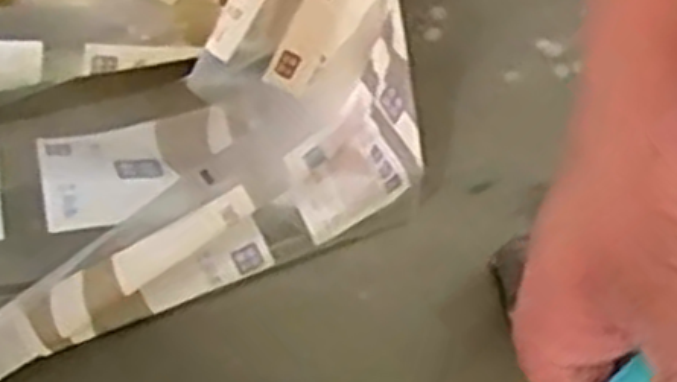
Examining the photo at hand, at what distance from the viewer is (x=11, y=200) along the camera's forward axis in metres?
0.798

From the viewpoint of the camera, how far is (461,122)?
86.3 centimetres

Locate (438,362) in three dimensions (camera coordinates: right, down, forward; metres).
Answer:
(0.070, 0.120, 0.765)

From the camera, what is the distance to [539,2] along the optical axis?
0.937 m

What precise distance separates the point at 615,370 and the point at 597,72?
8.6 cm

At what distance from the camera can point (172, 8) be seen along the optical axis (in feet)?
2.844

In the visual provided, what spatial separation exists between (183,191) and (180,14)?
0.717 ft

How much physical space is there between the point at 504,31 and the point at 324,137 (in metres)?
0.259

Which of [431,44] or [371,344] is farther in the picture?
[431,44]

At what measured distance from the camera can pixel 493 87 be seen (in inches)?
34.74

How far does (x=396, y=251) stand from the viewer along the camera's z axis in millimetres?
812

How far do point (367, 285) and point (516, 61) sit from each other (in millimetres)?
234

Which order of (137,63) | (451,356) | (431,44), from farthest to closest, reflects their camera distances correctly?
(431,44), (137,63), (451,356)

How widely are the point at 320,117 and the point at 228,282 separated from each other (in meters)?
0.138

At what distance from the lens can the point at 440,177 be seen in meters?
0.835

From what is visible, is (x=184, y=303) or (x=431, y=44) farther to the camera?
(x=431, y=44)

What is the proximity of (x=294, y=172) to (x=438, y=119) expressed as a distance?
0.578 feet

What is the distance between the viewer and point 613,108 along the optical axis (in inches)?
12.09

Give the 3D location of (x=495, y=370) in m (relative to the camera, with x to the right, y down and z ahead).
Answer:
(0.108, 0.123, 0.757)

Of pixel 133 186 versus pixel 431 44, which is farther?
pixel 431 44

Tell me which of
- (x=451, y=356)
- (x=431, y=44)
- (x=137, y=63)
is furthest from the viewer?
(x=431, y=44)

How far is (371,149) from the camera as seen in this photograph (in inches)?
30.15

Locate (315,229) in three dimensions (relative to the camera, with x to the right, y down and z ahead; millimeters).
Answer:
(-16, 27, 787)
